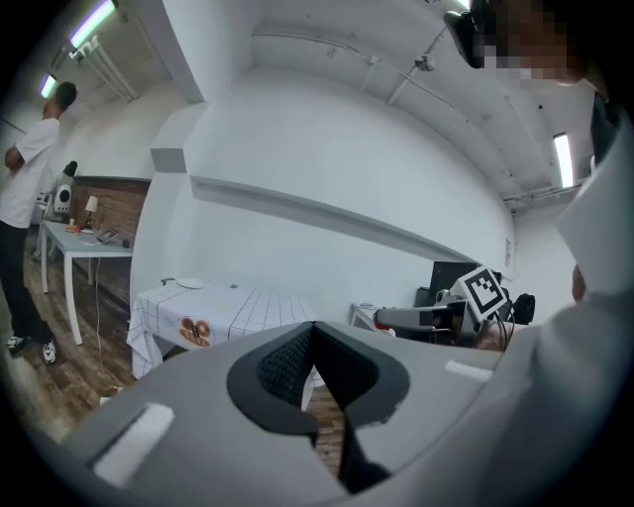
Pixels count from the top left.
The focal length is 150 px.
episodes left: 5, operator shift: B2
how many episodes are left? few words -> 5 episodes
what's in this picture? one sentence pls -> A fisheye view past a dark-fingered gripper into a white-walled room with cloth-covered and bare tables, some equipment and people nearby.
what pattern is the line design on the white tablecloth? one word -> Grid
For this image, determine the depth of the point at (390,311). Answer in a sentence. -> The camera depth at the point at (390,311) is 19.7 centimeters.
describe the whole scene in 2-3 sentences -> A wide fisheye shot looks over a grey gripper with dark fingers toward a white room with a wood-look floor. A table with a white patterned cloth stands by the wall, and a person in a white T-shirt and dark trousers stands on the left near another table with a small lamp. On the right there's another device with a black and white marker cube, and part of a person close to the camera.
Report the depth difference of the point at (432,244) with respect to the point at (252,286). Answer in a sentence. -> Compared with the point at (252,286), the point at (432,244) is farther from the lens by 34.2 centimeters.
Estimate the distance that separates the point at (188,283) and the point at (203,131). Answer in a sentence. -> Measured point to point, the point at (188,283) and the point at (203,131) are 124.4 centimeters apart.
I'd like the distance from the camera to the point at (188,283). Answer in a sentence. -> The depth of the point at (188,283) is 67.8 centimeters.
